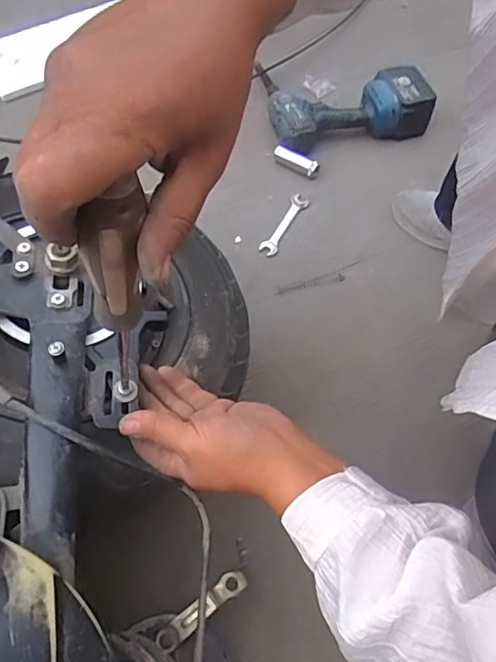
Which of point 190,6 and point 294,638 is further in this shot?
point 294,638

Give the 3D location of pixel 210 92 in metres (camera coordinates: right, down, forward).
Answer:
(-0.015, -0.095, 0.208)

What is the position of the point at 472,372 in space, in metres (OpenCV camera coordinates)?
(0.155, 0.029, 0.360)

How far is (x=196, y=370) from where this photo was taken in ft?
1.524

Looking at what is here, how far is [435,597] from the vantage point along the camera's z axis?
0.960ft

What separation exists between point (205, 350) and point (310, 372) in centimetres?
24.5

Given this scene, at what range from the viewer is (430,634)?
0.293 m

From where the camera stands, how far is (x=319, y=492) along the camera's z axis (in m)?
0.339

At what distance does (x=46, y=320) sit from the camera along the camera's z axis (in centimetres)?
39.8

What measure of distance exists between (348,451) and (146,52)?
52.1 cm

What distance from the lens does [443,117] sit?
933 mm

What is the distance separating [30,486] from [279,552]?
32.4 centimetres

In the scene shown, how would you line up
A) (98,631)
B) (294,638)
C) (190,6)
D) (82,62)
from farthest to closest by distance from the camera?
(294,638), (98,631), (190,6), (82,62)

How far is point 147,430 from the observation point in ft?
1.231

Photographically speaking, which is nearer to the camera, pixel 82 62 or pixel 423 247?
pixel 82 62

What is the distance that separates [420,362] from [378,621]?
445mm

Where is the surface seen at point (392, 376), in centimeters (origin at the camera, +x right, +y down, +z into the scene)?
(19.1, 6.0, 68.8)

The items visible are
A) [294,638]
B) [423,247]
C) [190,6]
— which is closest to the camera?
[190,6]

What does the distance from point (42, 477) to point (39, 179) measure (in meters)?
0.228

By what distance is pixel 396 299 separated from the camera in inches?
29.56

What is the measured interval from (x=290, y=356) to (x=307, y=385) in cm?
4.5

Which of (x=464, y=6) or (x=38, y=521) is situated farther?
(x=464, y=6)

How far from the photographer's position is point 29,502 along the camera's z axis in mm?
337
